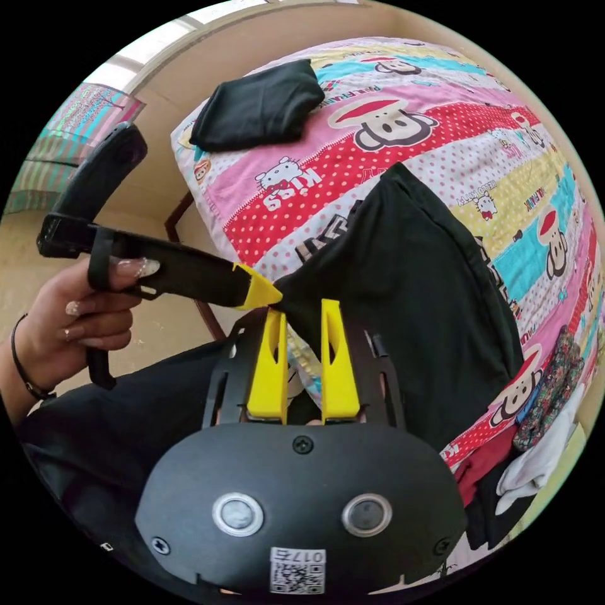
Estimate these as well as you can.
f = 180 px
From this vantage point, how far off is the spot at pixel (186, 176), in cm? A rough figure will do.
roughly 31 cm
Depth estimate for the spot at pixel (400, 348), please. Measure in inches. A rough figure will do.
roughly 8 in
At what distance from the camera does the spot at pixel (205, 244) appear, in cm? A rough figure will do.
roughly 108 cm
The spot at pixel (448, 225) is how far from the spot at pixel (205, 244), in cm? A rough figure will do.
roughly 130 cm
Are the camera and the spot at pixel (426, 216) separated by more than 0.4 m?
no
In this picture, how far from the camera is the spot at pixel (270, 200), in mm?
roughly 257 mm
